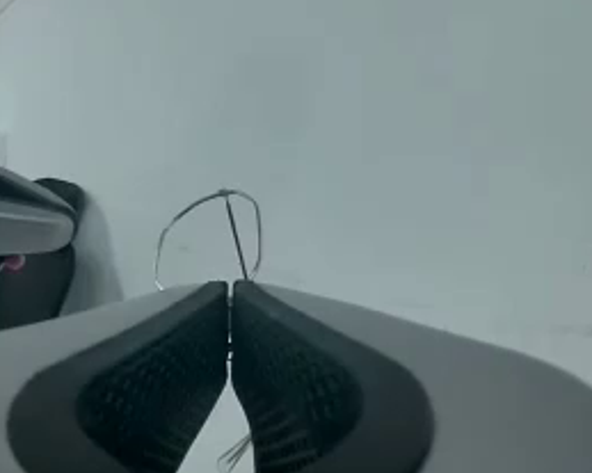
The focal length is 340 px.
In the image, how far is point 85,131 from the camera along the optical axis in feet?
2.896

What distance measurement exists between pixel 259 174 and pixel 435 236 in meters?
0.306

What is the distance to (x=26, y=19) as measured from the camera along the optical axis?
1.135 m

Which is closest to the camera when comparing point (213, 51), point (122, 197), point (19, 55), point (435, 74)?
point (435, 74)

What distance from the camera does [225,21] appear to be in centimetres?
59.7

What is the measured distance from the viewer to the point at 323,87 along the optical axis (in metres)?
0.530

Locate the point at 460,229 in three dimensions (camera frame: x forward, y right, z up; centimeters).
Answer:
(47.0, 22.3, 0.1)

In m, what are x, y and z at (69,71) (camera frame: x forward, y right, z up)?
(0.919, -0.771, 0.521)

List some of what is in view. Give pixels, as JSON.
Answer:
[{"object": "glasses", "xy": [216, 222]}]

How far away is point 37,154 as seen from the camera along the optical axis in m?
1.065

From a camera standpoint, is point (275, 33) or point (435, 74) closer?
point (435, 74)

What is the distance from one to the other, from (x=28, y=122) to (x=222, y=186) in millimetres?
1109

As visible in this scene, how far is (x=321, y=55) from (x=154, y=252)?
561 millimetres

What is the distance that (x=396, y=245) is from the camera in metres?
0.516

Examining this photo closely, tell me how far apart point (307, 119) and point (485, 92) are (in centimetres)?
27.5

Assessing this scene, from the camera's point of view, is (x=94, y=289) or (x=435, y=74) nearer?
(x=435, y=74)

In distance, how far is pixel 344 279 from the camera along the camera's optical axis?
563mm

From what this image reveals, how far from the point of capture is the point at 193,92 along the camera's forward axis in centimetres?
66.1
